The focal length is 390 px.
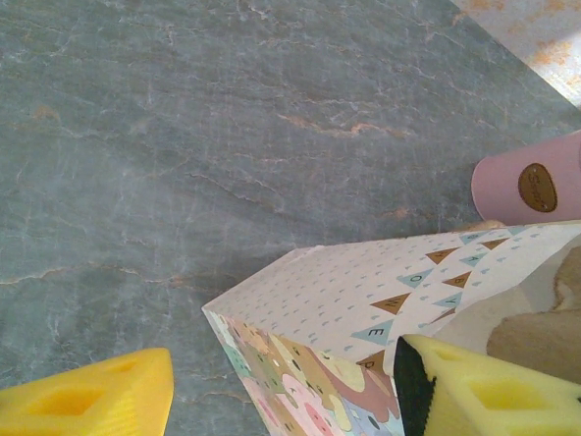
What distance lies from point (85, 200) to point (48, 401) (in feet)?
0.942

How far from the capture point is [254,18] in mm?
416

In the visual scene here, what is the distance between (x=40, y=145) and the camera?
31.1 cm

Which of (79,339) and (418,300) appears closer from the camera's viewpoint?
(418,300)

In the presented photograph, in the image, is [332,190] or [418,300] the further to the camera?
[332,190]

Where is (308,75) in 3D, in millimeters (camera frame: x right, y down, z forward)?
(21, -162, 436)

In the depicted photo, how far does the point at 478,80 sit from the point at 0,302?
0.627m

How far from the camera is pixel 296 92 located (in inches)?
16.77

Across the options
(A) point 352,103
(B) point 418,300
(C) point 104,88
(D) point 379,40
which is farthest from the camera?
(D) point 379,40

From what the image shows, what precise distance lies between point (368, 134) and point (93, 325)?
1.150 feet

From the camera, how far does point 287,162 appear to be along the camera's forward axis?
40.9cm

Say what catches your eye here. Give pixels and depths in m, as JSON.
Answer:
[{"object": "pink cup", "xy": [533, 185], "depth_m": 0.449}]

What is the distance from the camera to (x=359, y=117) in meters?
0.459

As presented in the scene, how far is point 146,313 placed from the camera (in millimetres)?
329

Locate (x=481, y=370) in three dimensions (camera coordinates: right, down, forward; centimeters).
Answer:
(3.6, 2.9, 7.3)

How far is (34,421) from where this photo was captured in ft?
0.194

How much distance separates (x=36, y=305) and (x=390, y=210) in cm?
36.5

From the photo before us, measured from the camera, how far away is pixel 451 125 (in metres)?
0.526
